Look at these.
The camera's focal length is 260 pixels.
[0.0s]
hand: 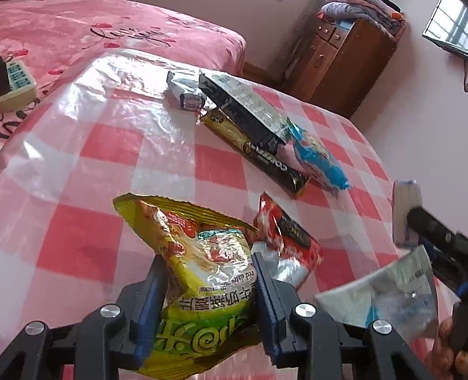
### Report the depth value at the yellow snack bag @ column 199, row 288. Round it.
approximately 9 cm

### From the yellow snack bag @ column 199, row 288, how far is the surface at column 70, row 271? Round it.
approximately 11 cm

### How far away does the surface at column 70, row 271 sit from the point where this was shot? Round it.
approximately 14 cm

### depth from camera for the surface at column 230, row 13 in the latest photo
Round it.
approximately 212 cm

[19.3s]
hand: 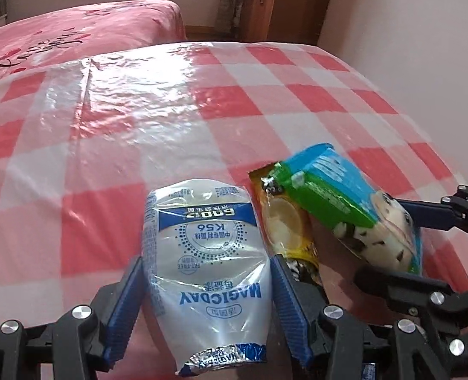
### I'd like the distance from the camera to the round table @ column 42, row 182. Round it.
approximately 15 cm

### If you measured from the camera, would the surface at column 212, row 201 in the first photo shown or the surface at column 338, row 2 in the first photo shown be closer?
the surface at column 212, row 201 in the first photo shown

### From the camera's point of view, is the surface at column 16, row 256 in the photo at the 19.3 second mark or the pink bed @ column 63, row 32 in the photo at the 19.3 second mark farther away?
the pink bed @ column 63, row 32 in the photo at the 19.3 second mark

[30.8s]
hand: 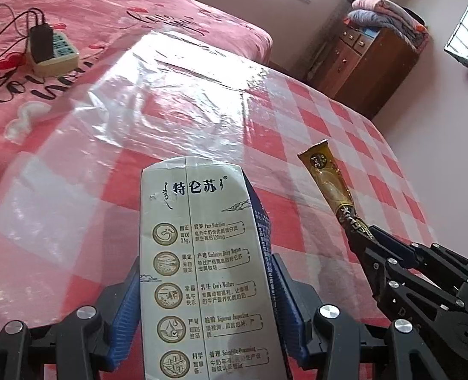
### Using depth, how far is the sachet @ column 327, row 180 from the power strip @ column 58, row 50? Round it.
approximately 53 cm

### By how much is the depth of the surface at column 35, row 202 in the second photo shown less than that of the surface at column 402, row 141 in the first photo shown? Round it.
88 cm

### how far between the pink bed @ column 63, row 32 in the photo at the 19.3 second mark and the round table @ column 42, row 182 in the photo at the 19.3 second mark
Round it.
approximately 87 cm

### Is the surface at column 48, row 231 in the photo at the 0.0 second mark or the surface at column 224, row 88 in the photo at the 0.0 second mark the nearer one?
the surface at column 48, row 231 in the photo at the 0.0 second mark

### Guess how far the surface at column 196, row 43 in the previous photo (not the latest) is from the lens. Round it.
approximately 34 cm

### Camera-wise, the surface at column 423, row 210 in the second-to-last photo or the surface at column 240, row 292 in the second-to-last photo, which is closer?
the surface at column 240, row 292 in the second-to-last photo

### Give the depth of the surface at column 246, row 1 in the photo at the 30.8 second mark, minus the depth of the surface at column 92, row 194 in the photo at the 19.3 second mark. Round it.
193 cm

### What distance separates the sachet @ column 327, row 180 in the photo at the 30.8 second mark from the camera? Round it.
approximately 23 cm

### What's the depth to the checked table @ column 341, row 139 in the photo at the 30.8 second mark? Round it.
approximately 42 cm

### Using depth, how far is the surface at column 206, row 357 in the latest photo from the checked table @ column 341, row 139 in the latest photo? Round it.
approximately 42 cm

